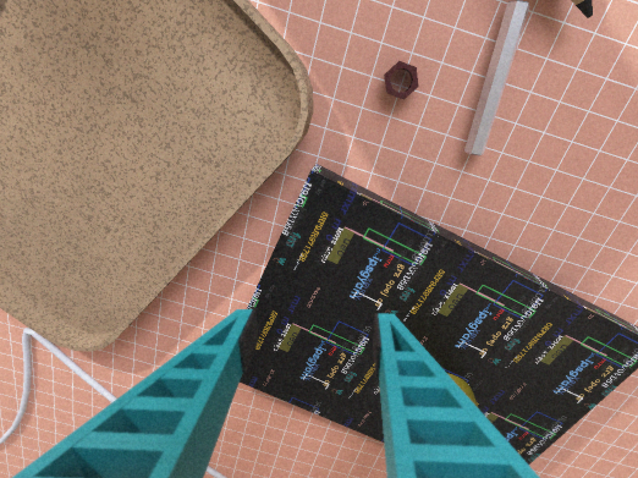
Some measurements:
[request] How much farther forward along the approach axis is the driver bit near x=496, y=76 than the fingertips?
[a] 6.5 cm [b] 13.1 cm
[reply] a
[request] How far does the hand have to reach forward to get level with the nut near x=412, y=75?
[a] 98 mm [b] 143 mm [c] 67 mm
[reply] c
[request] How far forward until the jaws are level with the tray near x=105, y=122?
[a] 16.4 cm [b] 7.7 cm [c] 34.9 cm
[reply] b
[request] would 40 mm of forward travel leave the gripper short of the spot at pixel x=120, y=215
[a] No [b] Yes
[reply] b
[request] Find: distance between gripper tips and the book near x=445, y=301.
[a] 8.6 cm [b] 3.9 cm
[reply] a
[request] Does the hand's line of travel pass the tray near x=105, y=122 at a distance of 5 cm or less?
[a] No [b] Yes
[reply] a
